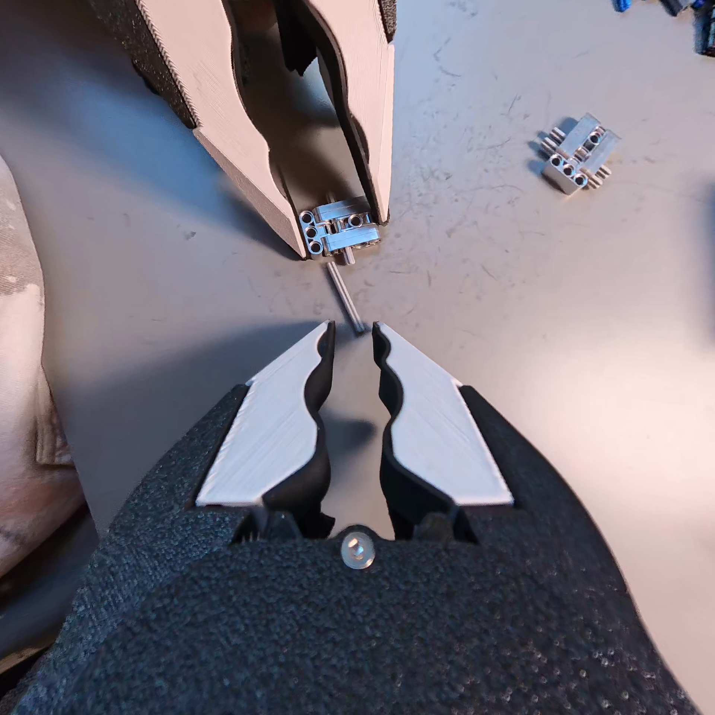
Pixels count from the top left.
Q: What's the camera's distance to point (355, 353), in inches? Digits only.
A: 6.2
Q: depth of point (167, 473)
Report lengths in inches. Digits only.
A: 2.7
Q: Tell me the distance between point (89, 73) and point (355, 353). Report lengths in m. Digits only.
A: 0.208
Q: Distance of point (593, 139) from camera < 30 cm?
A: yes
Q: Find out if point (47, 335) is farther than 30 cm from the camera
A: no
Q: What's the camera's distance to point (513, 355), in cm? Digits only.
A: 16.0
